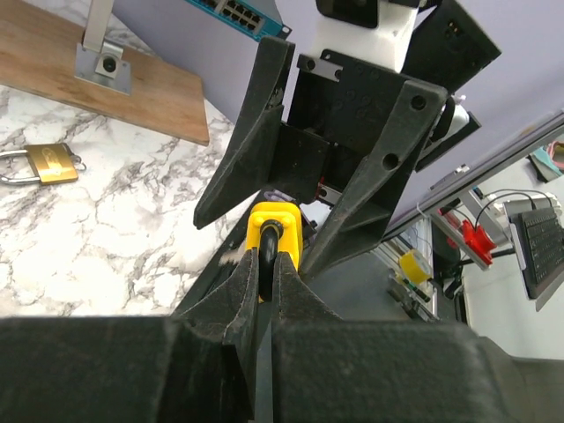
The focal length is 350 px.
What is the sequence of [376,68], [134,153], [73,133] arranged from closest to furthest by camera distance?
[376,68] → [73,133] → [134,153]

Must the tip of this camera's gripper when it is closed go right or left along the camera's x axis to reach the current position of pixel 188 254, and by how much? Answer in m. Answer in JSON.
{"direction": "left", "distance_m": 0.159}

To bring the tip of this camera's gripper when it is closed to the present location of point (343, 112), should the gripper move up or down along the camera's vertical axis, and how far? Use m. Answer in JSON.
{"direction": "up", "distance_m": 0.082}

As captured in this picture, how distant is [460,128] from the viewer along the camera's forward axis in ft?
1.627

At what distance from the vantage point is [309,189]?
241 millimetres

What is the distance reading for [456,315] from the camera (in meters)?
2.771

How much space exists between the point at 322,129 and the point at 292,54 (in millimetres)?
50

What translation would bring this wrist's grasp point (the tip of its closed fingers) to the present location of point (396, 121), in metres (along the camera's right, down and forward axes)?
(0.065, -0.068, 0.032)

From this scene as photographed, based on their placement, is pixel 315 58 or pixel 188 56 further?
pixel 188 56

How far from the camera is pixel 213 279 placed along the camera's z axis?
23.57 inches

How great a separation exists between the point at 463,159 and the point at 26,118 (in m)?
0.837

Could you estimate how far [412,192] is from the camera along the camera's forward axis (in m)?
0.843

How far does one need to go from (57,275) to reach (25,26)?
47.3cm

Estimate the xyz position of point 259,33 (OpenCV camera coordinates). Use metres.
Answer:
(-0.039, -0.284, 0.536)

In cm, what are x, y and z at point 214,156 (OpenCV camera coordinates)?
(-15.4, -13.1, 76.4)

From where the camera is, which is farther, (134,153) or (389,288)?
(389,288)

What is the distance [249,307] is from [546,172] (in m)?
3.932

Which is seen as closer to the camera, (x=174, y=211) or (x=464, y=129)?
(x=464, y=129)

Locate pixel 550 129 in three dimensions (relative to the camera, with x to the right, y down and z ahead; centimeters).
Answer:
(50.6, -16.3, 65.0)

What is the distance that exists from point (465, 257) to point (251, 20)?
1762mm

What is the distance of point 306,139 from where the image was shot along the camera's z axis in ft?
0.748

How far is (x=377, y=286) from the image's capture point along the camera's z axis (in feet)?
2.892

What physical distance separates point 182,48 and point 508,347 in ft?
8.710

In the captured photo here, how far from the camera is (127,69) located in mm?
708

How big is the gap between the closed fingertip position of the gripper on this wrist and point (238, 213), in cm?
57.6

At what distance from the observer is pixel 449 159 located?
0.774 meters

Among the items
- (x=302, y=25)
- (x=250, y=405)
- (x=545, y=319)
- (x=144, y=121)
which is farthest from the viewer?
(x=545, y=319)
